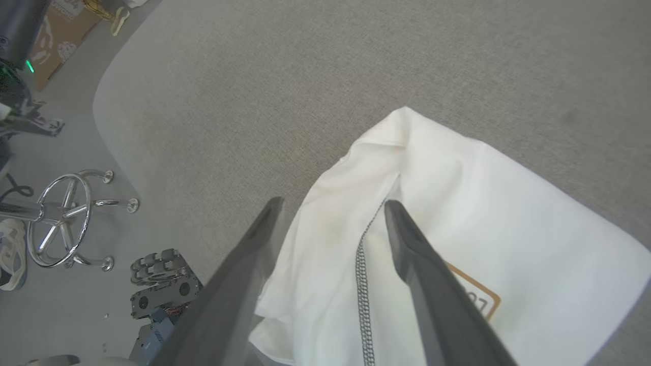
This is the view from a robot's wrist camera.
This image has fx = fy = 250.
camera-to-pixel column 603, row 107 distance: 0.177 m
range to pixel column 415, row 38: 0.240 m
nearer item, pixel column 446, row 247 vs pixel column 226, row 54: pixel column 446, row 247
nearest to cam (pixel column 433, row 16|pixel column 522, row 185): pixel column 522, row 185
pixel column 519, row 180 depth value: 0.161 m
